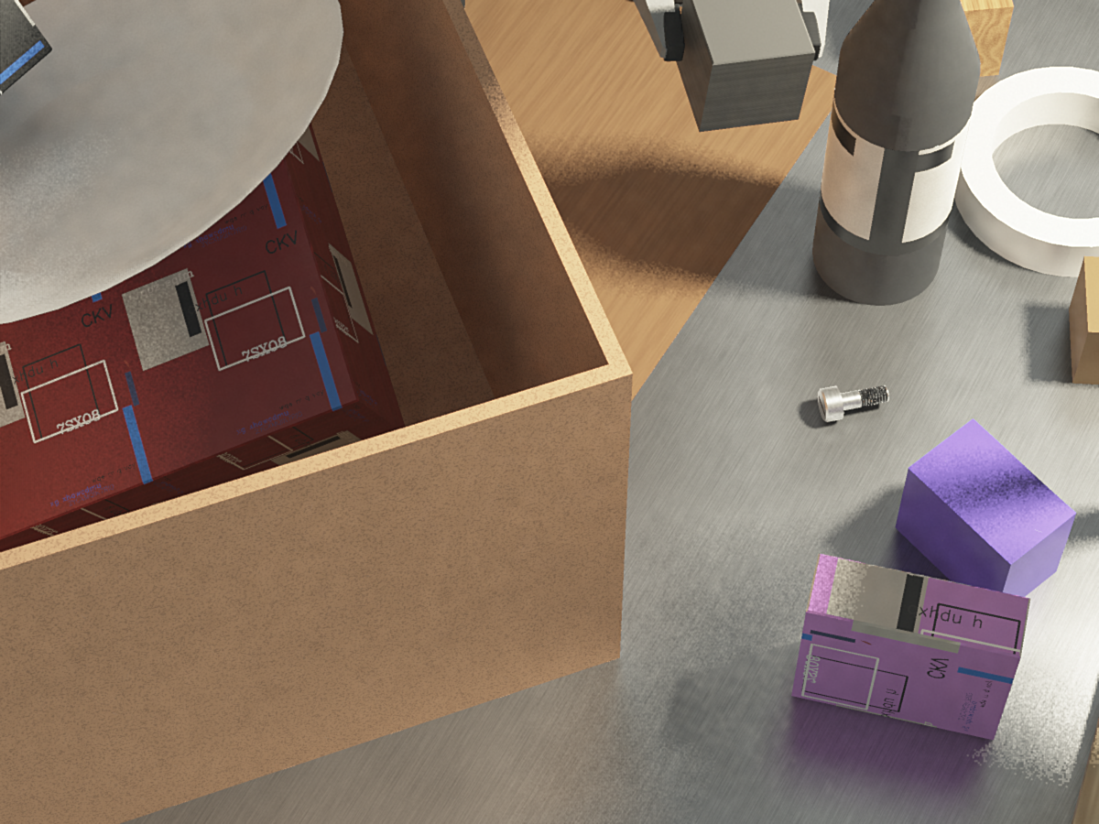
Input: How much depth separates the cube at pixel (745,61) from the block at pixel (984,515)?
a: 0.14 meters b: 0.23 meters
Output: b
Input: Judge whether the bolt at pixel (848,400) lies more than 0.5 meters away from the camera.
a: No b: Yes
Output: b
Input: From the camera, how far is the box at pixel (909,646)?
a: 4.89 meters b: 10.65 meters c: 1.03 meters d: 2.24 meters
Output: c
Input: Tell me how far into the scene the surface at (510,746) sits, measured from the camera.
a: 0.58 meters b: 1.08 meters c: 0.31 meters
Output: b
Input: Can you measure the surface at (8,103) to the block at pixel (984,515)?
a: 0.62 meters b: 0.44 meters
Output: b
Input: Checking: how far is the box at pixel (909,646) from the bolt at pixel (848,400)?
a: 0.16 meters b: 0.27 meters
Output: a
